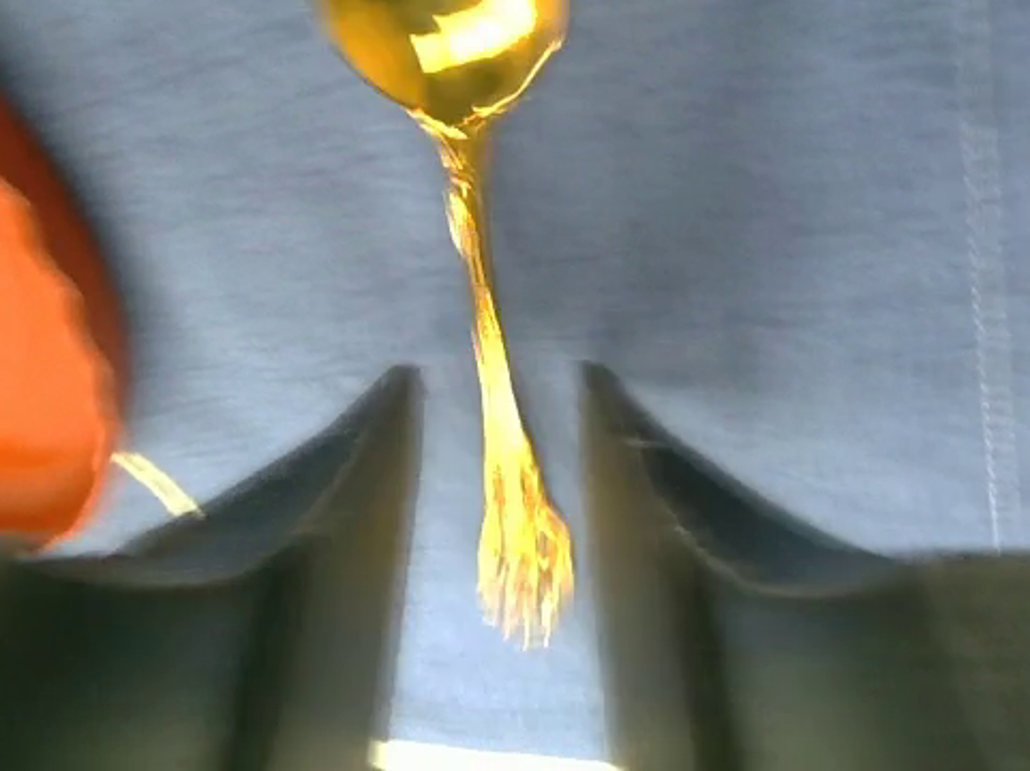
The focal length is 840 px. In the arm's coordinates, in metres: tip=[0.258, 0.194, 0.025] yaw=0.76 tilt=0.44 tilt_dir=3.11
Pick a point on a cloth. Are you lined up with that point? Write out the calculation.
Cloth: pixel (821, 176)
Going straight down, the gripper lands at: (510, 353)
Error right in the picture ~ 0.046 m
Error up in the picture ~ 0.044 m
Picture right, in the arm's axes = (cos(yaw), sin(yaw)) = (cos(0.76), sin(0.76)) = (0.725, 0.689)
Picture up, in the arm's axes = (-sin(yaw), cos(yaw)) = (-0.689, 0.725)
Move = error right * picture right + error up * picture up = 0.046 * (0.725, 0.689) + 0.044 * (-0.689, 0.725) = (0.003, 0.064) m
New position = tip + move = (0.258, 0.194) + (0.003, 0.064) = (0.261, 0.258) m
Length of the move = sqrt(0.003**2 + 0.064**2) = 0.064 m
Lined up (within 0.02 m)? 0.064 >= 0.02, so no
